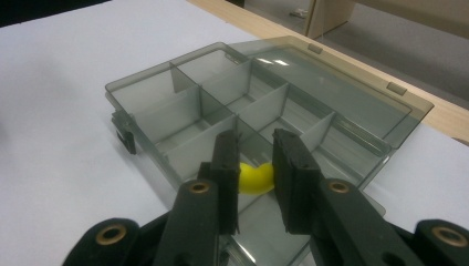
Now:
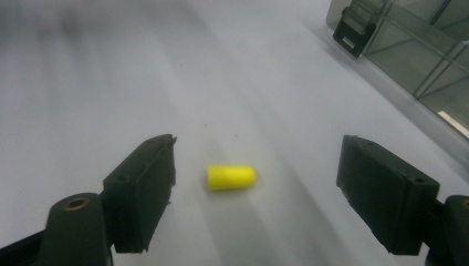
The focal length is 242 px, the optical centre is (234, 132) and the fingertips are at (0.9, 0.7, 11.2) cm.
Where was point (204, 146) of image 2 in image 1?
out of view
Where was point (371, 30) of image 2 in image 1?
[128, 137]
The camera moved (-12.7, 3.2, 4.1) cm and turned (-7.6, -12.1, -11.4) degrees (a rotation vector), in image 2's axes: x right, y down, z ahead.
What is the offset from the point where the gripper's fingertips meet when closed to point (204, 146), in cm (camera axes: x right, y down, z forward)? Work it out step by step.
Same point in image 1: out of view, so can't triangulate
Depth ≈ 14.1 cm
Right of the camera = (x − centre x) × depth / focal length = (204 − 234) × 14.1 / 242 = -1.7 cm
Down from the camera = (y − centre y) × depth / focal length = (146 − 132) × 14.1 / 242 = 0.8 cm
From the fingertips = (right, down, depth) − fingertips = (-1.7, 0.8, 14.1) − (0.9, 0.7, 11.2) = (-2.6, 0.1, 2.9) cm
If I closed now, would that point be between the fingertips? no
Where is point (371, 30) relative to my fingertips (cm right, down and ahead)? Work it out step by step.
Same point in image 1: (128, 137)
Lens distortion: small
Corrected for the turn = (128, 137) rotated by (7.6, 12.1, 11.4) degrees = (188, 91)
Disparity in x = 188 − 371 = -183 px
Pixels from centre = 188 − 234 = -46 px
Depth = (focal length × move right − pixels from centre × move ahead) / disparity = (242 × (-12.7) − (-46) × 4.1) / (-183) = (-3073.4 − (-188.6)) / (-183) = -2884.8 / (-183) = 15.8 cm
Right of the camera = (x − centre x) × depth / focal length = (371 − 234) × 15.8 / 242 = 8.9 cm
Down from the camera = (y − centre y) × depth / focal length = (30 − 132) × 15.8 / 242 = -6.7 cm
From the fingertips = (right, down, depth) − fingertips = (8.9, -6.7, 15.8) − (0.9, 0.7, 11.2) = (8.0, -7.4, 4.6) cm
If I closed now, would that point be between the fingertips? no
